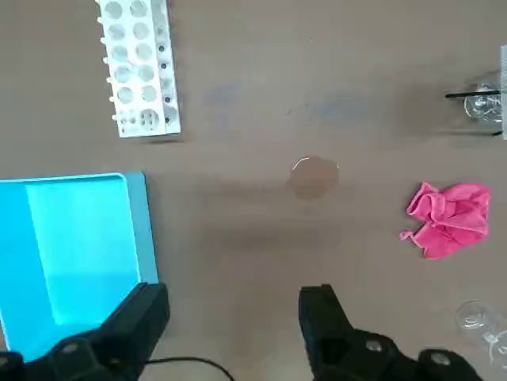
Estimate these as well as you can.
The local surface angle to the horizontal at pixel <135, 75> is 6 deg.
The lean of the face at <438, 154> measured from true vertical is 90 deg.
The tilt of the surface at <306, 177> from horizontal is 0 deg.
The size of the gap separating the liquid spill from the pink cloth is 0.139 m.
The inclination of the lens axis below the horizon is 79 deg.
